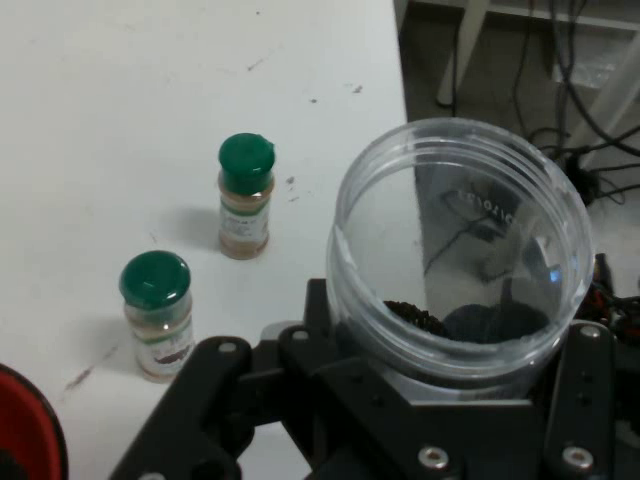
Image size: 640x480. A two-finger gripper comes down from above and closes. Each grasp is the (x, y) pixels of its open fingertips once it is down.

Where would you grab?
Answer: [[203, 180], [291, 184]]

